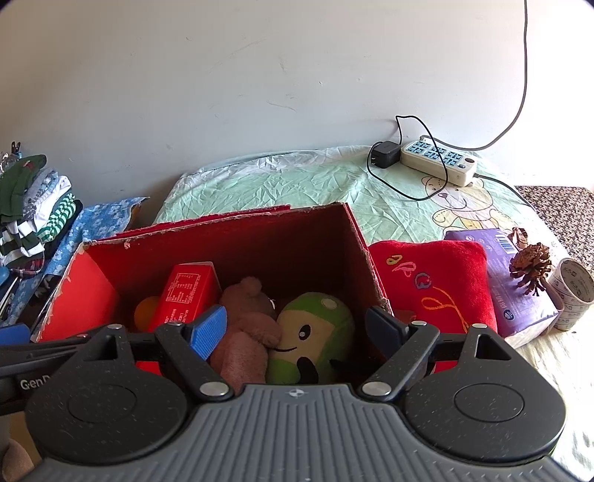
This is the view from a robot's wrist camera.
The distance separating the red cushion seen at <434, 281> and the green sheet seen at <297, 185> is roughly 34.6 centimeters.
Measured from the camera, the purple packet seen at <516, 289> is 21.5 centimeters away.
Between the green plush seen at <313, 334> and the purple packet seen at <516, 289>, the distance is 21.2 centimeters.
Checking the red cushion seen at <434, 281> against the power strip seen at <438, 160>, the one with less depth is the red cushion.
